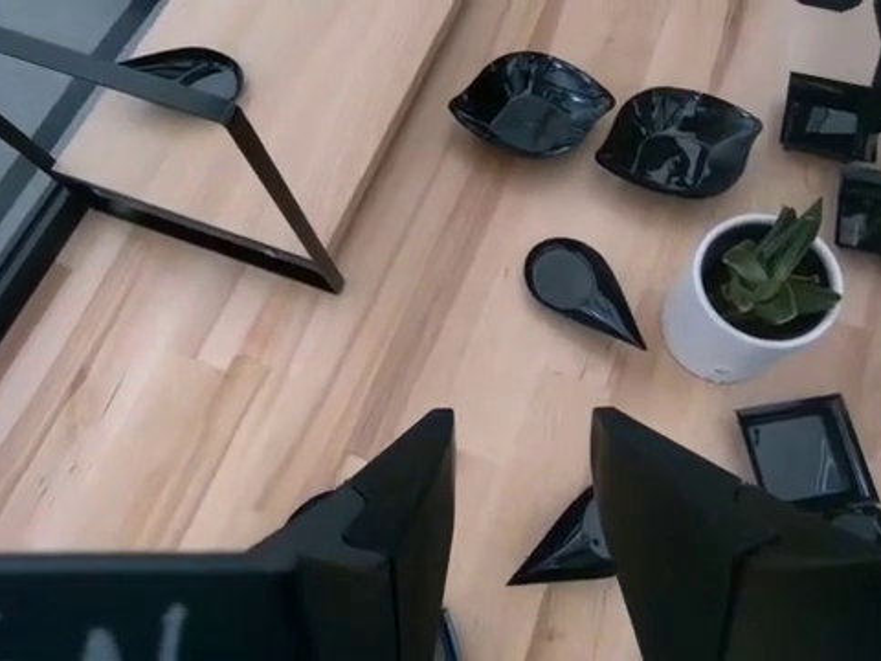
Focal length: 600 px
(1) Which direction, left or right, aligns the end effector with the pot at column 718, row 351?
Solution: right
(2) find the forward offset of the pot at column 718, row 351 from the fingertips along the gripper's axis
Solution: 203 millimeters
